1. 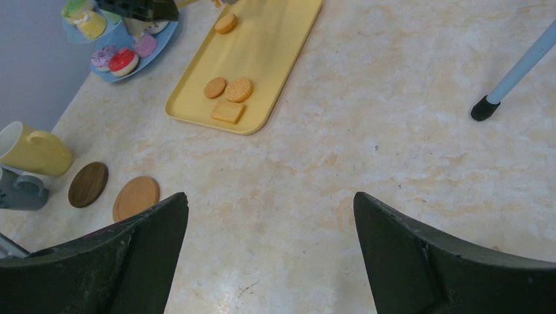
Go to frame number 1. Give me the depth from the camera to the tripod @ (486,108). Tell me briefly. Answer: The camera is 302 mm from the tripod @ (486,108).
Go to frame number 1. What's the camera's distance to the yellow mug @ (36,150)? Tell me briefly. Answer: Approximately 512 mm.
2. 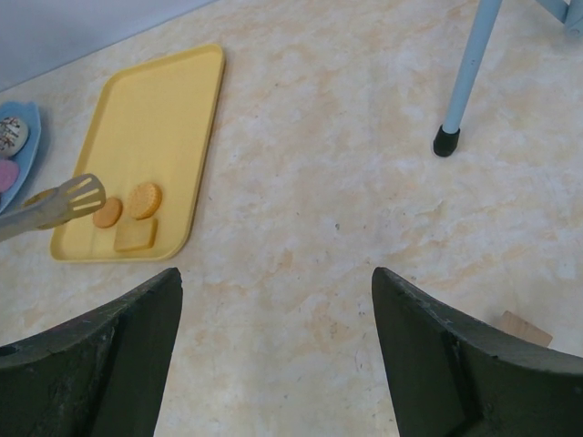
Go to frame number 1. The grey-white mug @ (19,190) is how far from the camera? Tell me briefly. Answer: Roughly 508 mm.
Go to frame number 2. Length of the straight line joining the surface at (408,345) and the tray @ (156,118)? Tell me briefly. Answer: Straight line: 509 mm.
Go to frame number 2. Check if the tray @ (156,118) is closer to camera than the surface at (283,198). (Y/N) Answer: N.
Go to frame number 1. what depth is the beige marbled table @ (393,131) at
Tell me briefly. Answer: Maybe 352 mm.
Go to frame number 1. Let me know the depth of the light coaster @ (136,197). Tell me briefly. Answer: That's 460 mm.
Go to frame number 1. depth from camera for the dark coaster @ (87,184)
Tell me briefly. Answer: 519 mm.
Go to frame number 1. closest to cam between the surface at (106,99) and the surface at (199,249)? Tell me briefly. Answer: That's the surface at (199,249).
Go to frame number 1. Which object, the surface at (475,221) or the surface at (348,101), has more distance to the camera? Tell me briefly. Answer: That's the surface at (348,101).
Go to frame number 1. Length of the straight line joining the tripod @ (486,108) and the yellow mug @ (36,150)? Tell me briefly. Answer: Somewhere around 700 mm.
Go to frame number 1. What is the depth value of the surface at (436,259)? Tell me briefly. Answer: Close to 74 mm.
